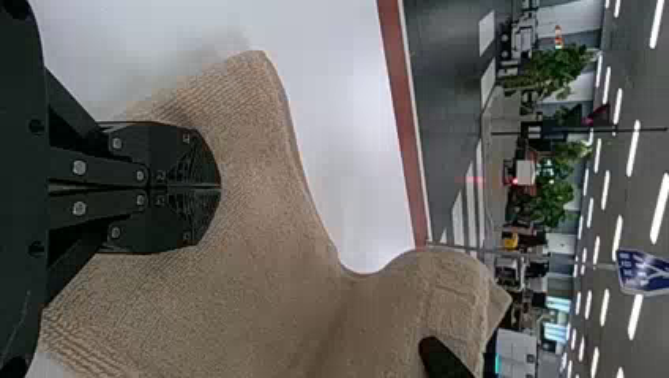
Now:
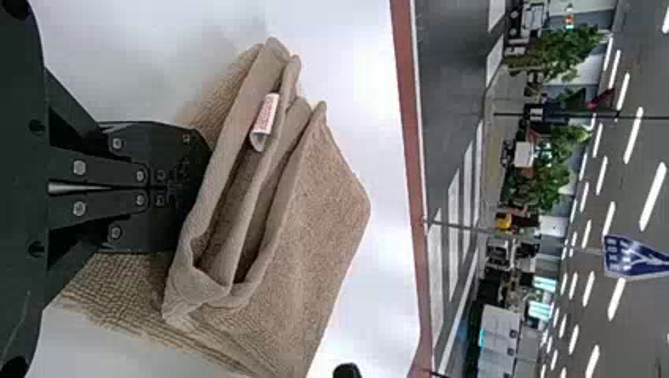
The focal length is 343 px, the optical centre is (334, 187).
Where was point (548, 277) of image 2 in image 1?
[561, 297]
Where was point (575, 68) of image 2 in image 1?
[568, 86]
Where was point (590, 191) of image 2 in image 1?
[596, 206]
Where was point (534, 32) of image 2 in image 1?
[524, 53]
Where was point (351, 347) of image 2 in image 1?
out of view
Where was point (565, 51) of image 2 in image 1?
[557, 69]
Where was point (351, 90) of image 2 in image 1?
[344, 106]
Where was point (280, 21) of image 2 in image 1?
[265, 34]
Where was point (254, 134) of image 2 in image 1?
moved
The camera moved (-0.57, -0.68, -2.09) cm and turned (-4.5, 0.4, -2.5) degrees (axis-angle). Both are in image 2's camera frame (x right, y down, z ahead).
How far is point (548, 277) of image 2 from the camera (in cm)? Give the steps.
Match in image 1: (561, 297)
Lens distortion: small
Without the rotation = (561, 297) rotated by (4.5, -0.4, 2.5) degrees = (548, 277)
Disparity in x = 548 − 548 = 0 px, too small to triangulate
Depth ≈ 786.7 cm
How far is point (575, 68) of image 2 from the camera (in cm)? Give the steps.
Match in image 1: (568, 86)
Lens distortion: small
Without the rotation = (568, 86) rotated by (4.5, -0.4, 2.5) degrees = (575, 67)
Disparity in y = 67 − 68 = -1 px, too small to triangulate
Depth ≈ 716.7 cm
